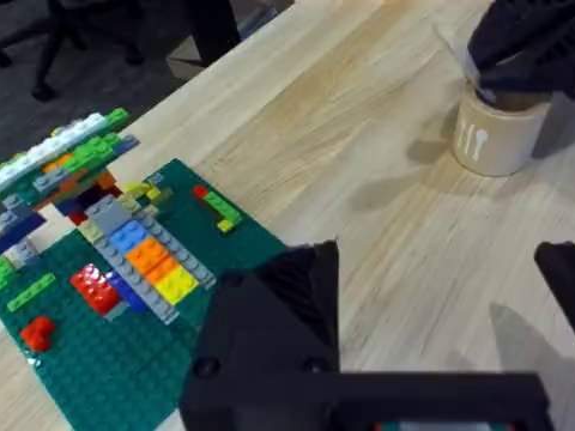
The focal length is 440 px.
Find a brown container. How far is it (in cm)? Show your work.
Position in the image: (495, 133)
Edge pixels: (457, 126), (536, 139)
Size in pixels = √((536 - 457)² + (139 - 126)²) = 80 px
True size ≈ 5.5 cm
Distance = focal length × true size / size in pixels = 440 × 5.5 / 80 = 30.2 cm
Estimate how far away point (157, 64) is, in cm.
190.3
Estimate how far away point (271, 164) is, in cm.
35.1
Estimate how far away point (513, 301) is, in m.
0.272
